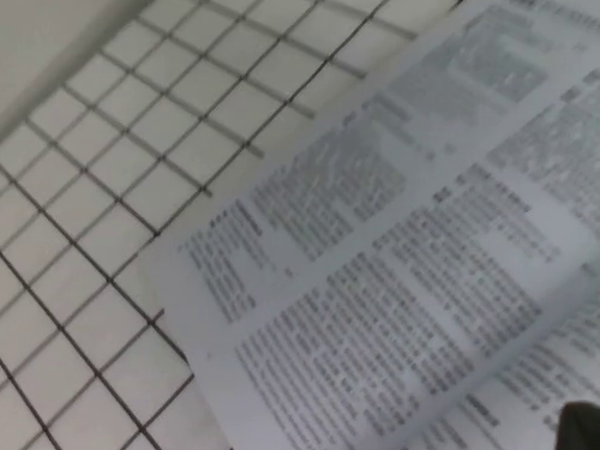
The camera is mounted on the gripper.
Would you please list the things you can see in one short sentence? I can see printed pages with columns of text, a grid of dark lines over a white surface, and a dark object at the lower right edge.
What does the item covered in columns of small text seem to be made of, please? Paper
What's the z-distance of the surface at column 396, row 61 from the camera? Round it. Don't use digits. forty-eight centimetres
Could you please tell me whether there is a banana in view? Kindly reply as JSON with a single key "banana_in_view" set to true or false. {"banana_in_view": false}
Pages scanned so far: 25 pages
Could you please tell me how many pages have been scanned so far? 25 pages
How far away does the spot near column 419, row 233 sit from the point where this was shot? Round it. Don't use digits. thirty-nine centimetres
